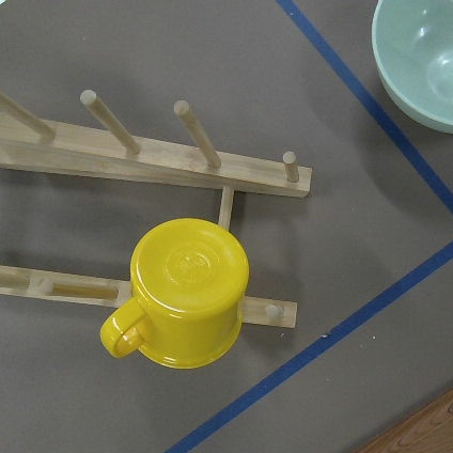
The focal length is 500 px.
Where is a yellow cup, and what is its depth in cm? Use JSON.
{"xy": [182, 315], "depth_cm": 26.3}
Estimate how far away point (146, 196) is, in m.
0.39
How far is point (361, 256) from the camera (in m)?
0.37
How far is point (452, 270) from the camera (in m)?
0.36
